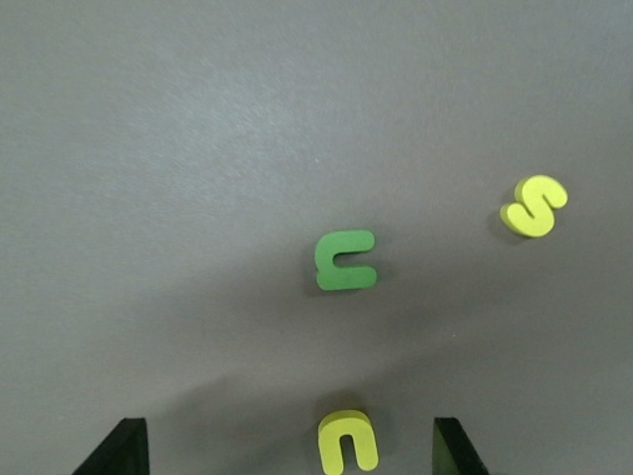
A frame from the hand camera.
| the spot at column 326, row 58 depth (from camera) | 192 millimetres |
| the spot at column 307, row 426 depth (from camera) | 200 millimetres |
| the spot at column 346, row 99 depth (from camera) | 193 millimetres |
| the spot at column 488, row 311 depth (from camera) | 200 millimetres |
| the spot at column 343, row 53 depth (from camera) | 192 millimetres |
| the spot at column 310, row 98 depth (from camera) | 193 millimetres |
